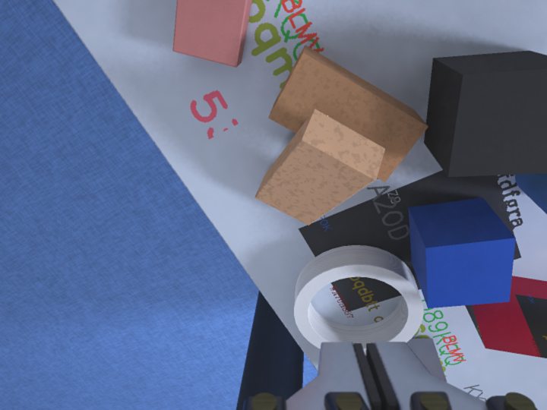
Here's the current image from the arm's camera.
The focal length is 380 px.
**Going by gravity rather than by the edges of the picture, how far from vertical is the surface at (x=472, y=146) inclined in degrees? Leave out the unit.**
90

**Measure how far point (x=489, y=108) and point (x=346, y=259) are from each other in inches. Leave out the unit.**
5.4

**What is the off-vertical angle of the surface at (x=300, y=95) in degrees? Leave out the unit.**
90

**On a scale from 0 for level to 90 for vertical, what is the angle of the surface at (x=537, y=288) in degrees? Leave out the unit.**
78

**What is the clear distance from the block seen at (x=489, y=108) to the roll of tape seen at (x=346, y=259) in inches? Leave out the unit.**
3.4

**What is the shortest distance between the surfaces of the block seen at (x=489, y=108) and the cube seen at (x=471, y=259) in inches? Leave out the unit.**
1.6

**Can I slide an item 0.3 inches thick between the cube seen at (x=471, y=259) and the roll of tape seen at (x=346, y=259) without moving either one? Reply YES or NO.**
NO

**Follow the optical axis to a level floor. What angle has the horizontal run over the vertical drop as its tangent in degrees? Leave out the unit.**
30

